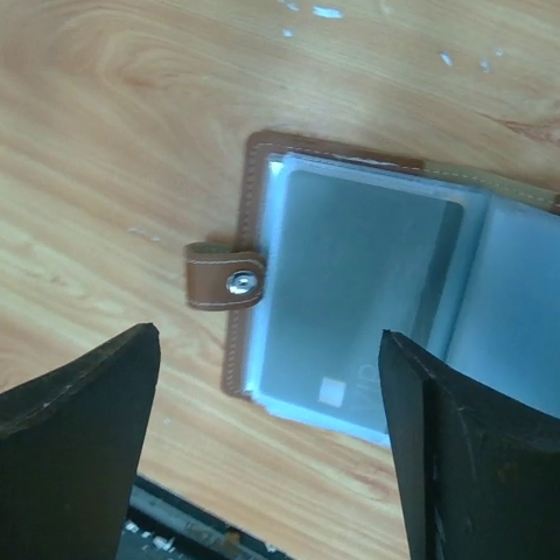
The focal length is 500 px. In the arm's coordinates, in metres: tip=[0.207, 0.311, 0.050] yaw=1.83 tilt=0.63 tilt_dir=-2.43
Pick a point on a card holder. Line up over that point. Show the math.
Card holder: at (434, 251)
Where the gripper would land: (292, 308)
Gap right in the picture ≈ 0.046 m
Gap up in the picture ≈ 0.024 m
Picture right, in the arm's axes = (cos(yaw), sin(yaw)) = (cos(1.83), sin(1.83)) = (-0.256, 0.967)
Picture up, in the arm's axes = (-sin(yaw), cos(yaw)) = (-0.967, -0.256)
Move = gap right * picture right + gap up * picture up = 0.046 * (-0.256, 0.967) + 0.024 * (-0.967, -0.256) = (-0.035, 0.038) m
Target = tip + move = (0.207, 0.311) + (-0.035, 0.038) = (0.172, 0.349) m
Length of the move = sqrt((-0.035)^2 + 0.038^2) = 0.052 m
Lined up before the move (within 0.02 m)? 0.052 >= 0.02, so no
